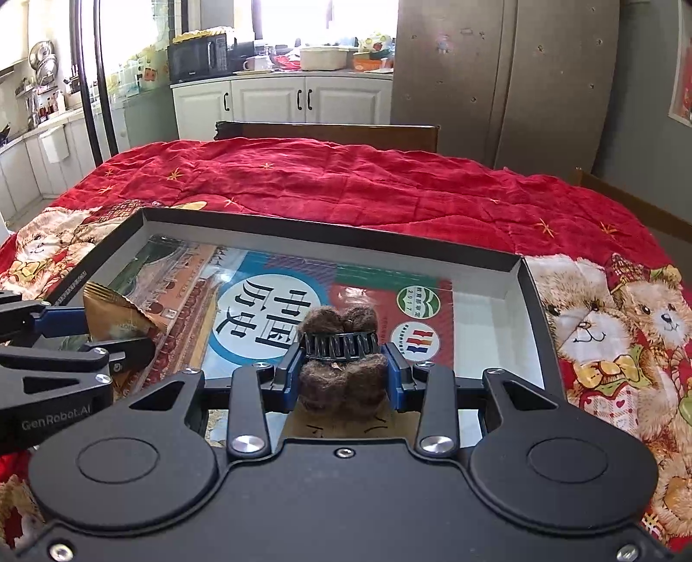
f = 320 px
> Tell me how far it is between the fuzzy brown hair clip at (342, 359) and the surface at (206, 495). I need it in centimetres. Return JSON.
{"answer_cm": 9}
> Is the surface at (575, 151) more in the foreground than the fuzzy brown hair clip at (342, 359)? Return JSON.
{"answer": false}
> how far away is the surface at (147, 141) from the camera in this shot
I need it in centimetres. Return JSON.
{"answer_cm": 171}
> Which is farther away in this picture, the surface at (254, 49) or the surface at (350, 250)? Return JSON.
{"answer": "surface at (254, 49)"}
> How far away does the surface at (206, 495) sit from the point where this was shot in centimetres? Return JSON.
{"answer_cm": 4}
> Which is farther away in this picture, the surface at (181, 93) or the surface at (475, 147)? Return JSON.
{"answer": "surface at (181, 93)"}
